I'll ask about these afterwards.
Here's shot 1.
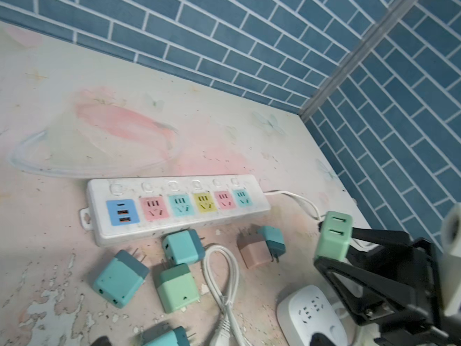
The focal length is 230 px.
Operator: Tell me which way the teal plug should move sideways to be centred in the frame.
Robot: Right.
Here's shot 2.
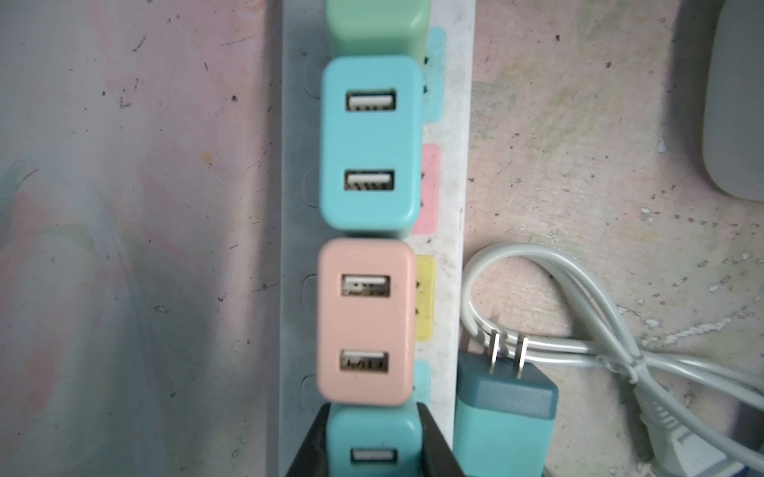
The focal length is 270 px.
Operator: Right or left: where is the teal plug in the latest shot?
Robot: Right.
